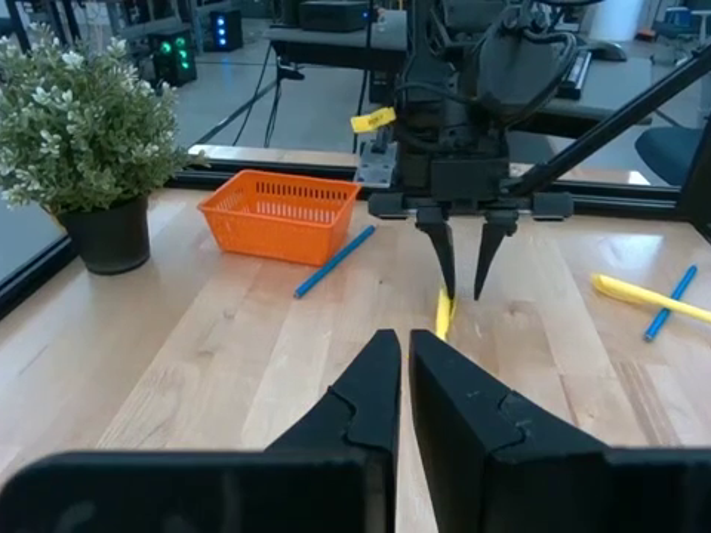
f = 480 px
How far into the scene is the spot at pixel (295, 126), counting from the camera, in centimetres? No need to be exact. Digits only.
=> 328
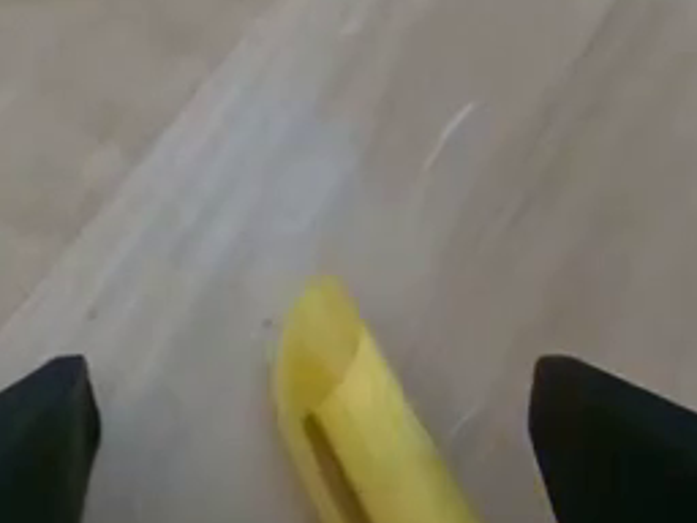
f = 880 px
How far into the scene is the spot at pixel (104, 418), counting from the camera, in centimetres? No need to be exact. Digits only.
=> 11
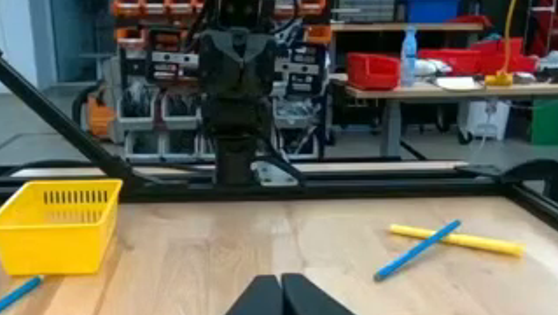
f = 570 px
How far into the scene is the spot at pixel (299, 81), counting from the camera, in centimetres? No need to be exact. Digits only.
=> 63
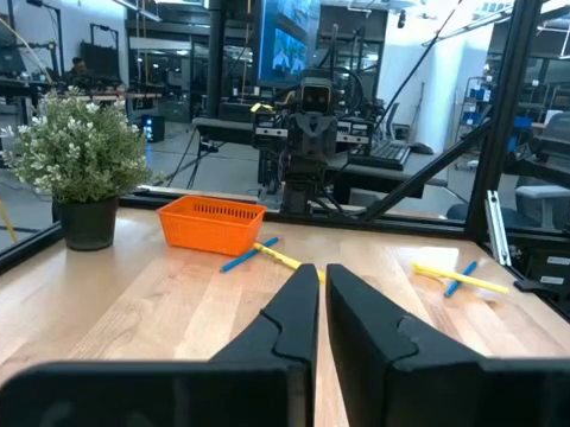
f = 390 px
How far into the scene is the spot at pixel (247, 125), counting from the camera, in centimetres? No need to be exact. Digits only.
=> 119
